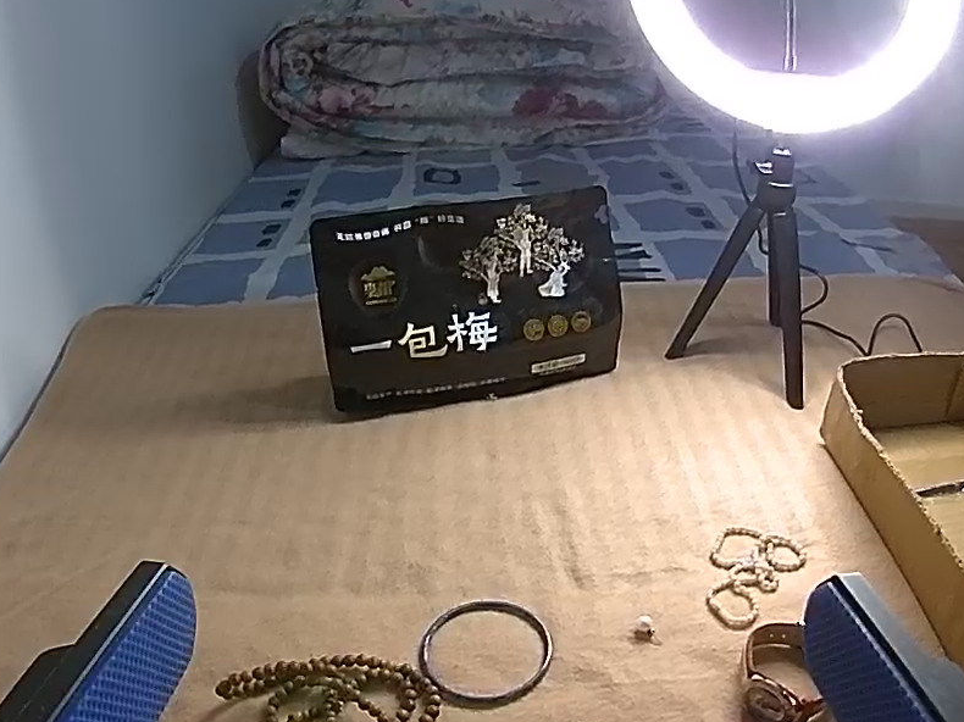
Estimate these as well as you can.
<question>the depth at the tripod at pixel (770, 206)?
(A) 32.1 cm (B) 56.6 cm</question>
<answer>(B)</answer>
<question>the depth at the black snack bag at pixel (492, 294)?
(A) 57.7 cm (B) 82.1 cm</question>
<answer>(A)</answer>
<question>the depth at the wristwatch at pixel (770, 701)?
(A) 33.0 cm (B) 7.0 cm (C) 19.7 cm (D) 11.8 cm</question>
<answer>(A)</answer>
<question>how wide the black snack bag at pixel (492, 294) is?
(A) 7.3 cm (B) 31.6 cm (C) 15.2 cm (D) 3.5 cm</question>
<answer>(C)</answer>
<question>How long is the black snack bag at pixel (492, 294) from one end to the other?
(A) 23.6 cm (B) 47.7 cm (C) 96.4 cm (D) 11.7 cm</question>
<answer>(A)</answer>
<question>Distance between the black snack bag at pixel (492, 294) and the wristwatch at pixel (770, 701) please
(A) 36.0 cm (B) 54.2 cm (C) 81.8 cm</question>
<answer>(A)</answer>
